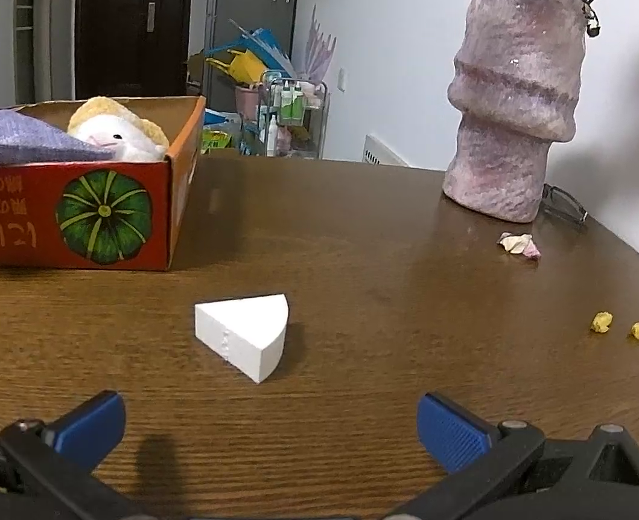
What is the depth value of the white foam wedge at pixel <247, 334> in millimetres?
Maybe 187 millimeters.
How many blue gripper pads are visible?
Two
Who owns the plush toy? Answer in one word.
Unknown
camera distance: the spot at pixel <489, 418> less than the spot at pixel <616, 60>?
yep
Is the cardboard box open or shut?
Open
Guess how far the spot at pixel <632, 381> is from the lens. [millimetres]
Looks like 225 millimeters.
